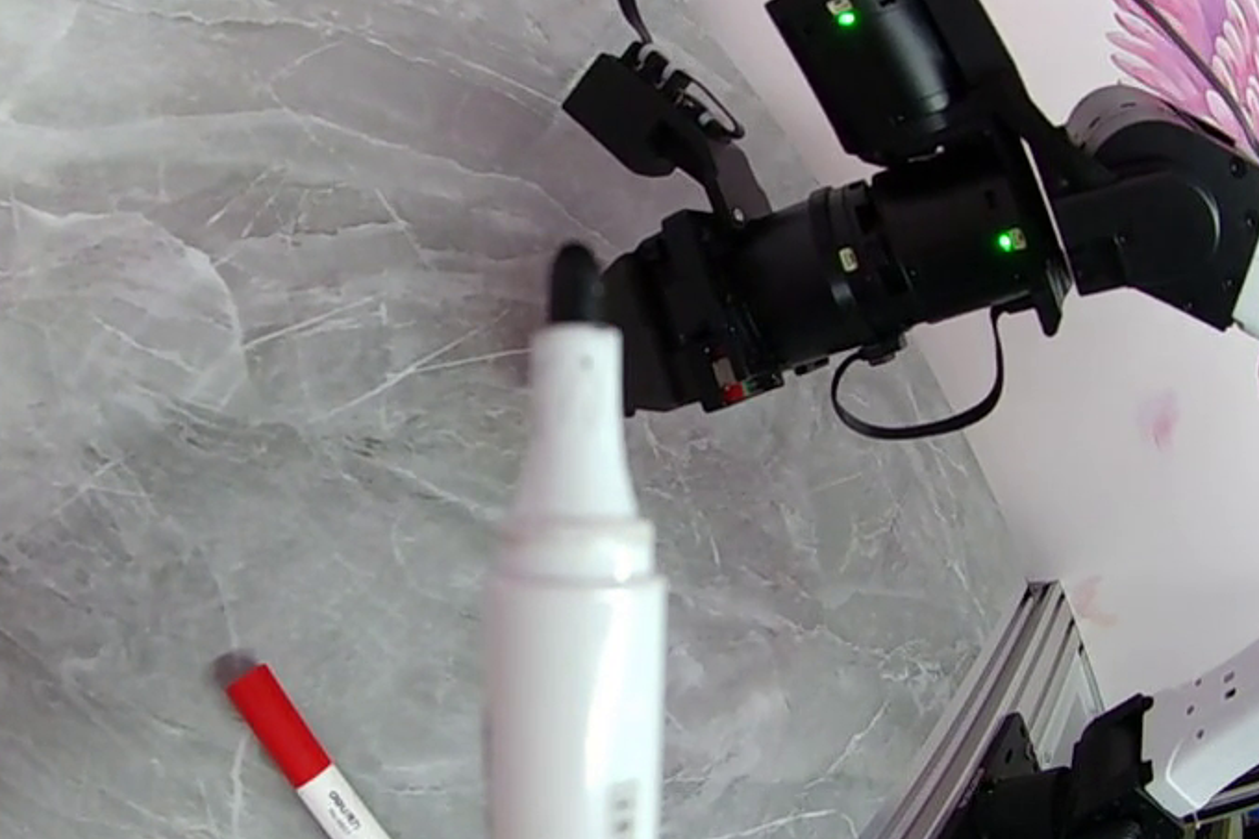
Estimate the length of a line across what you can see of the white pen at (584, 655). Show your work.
Actual size ≈ 1.3 cm
Endpoints: (487, 653), (663, 657)
Size in pixels = √((663 - 487)² + (657 - 653)²) = 176 px
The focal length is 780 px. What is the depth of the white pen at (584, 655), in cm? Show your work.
Depth = focal length · actual size / size in pixels = 780 · 1.3 / 176 = 5.8 cm
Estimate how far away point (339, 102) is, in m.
0.333
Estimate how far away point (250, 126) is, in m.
0.299
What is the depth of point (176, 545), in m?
0.231
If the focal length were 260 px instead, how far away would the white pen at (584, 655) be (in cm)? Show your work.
Depth = focal length · actual size / size in pixels = 260 · 1.3 / 176 = 1.9 cm
